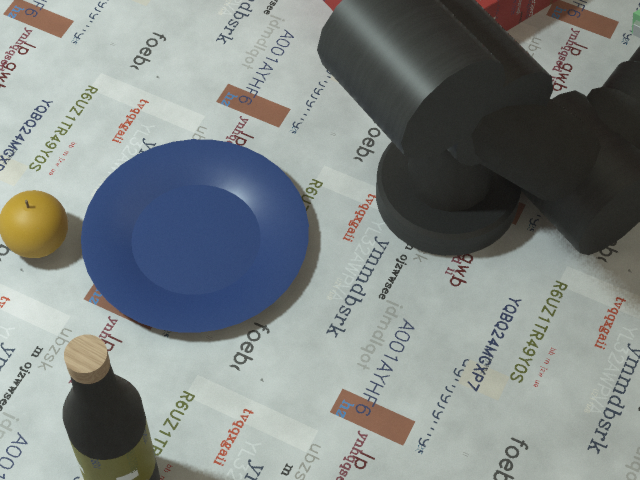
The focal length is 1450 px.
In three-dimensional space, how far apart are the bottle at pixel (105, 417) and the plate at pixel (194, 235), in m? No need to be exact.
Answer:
0.3 m
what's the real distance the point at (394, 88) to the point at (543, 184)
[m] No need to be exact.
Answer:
0.2 m
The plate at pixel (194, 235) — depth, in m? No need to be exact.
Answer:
1.3 m
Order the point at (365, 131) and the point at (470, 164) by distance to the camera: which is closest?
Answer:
The point at (470, 164)
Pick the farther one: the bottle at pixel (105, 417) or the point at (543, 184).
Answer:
The point at (543, 184)
